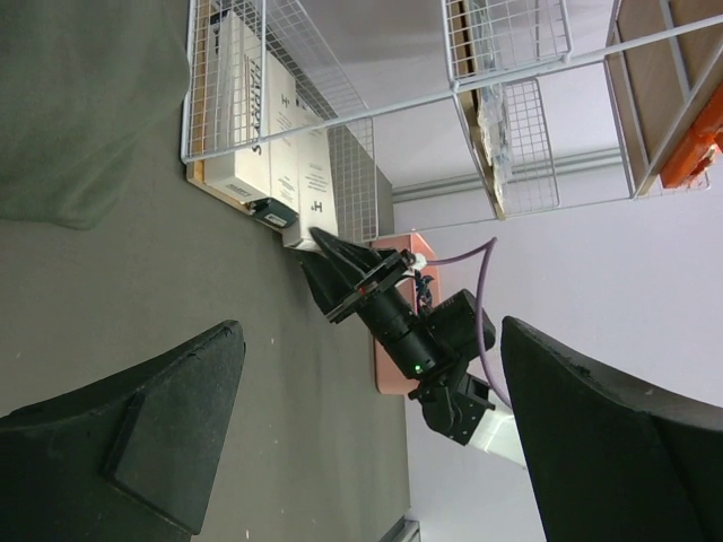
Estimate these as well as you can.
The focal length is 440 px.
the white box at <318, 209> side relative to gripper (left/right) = Left
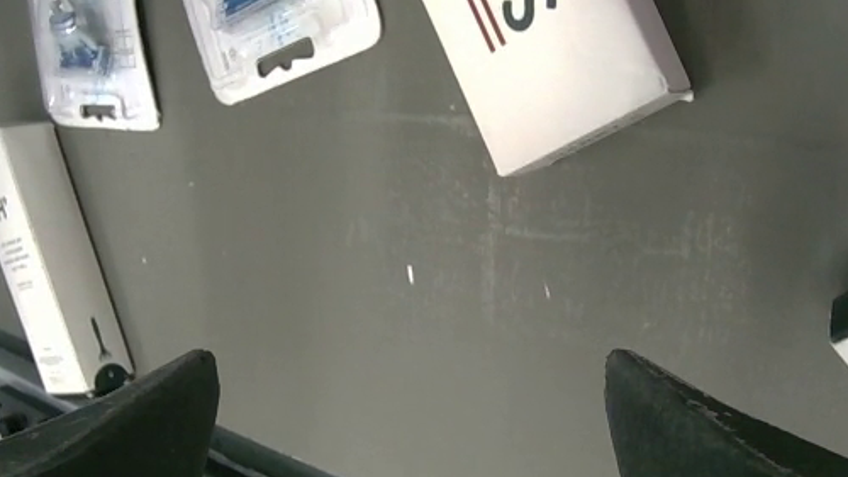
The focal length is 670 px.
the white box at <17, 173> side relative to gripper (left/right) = Left
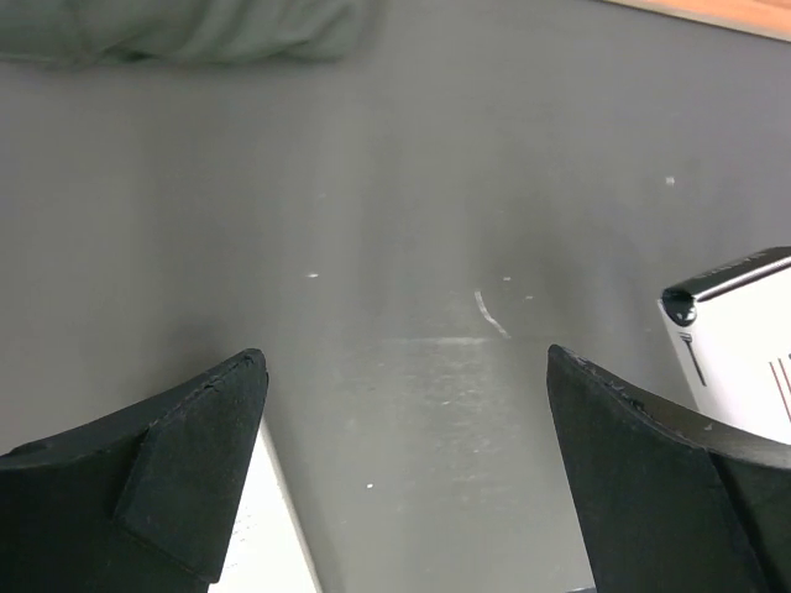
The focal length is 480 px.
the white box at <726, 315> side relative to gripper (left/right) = Right
